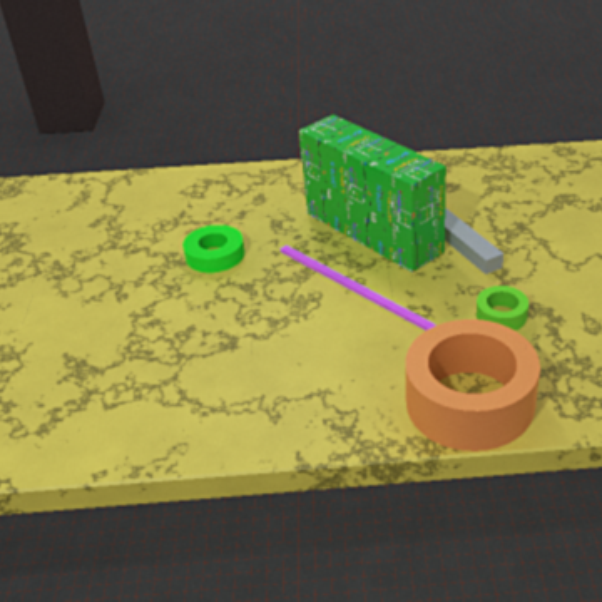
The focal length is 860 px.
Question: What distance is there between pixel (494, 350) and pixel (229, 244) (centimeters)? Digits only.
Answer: 32.9

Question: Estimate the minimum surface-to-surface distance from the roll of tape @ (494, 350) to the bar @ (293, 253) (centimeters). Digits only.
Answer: 1.9

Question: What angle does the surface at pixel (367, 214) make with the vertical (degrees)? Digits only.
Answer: 0

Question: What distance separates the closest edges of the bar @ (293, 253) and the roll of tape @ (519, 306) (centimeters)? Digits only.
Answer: 3.2

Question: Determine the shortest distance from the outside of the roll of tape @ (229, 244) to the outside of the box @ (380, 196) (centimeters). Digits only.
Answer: 9.2

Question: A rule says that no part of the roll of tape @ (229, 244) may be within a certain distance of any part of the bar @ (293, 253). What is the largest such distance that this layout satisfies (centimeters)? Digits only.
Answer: 3.9

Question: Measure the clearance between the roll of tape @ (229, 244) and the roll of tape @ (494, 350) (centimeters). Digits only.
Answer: 26.1

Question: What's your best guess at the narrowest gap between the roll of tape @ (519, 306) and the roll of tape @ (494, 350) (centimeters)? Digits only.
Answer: 4.2

